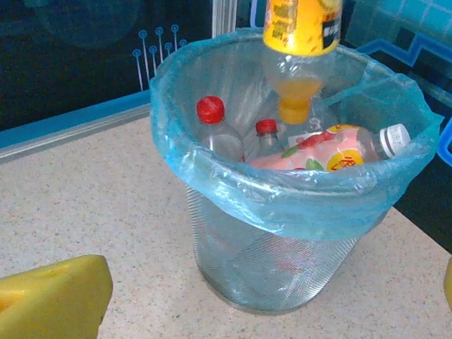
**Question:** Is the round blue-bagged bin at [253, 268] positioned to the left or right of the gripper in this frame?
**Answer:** left

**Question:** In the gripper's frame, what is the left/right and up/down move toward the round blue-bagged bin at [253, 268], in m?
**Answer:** 0.022 left and 0.205 down

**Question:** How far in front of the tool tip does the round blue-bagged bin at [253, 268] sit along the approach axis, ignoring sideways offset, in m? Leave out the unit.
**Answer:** 0.199

